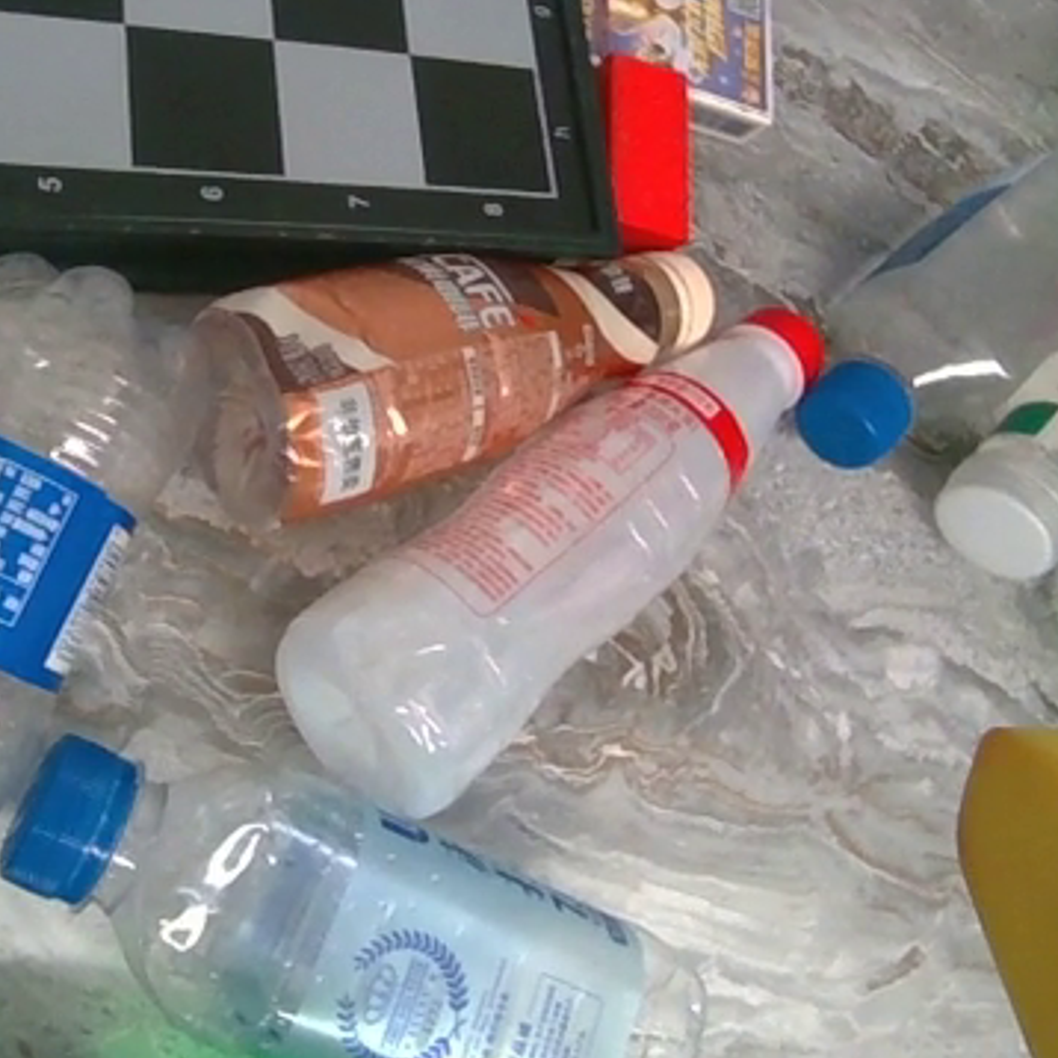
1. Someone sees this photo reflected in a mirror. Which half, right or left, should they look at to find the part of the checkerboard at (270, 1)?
right
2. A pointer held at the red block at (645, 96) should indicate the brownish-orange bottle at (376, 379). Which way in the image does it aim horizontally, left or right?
left
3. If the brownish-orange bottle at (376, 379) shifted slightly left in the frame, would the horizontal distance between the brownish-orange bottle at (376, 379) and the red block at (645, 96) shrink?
no
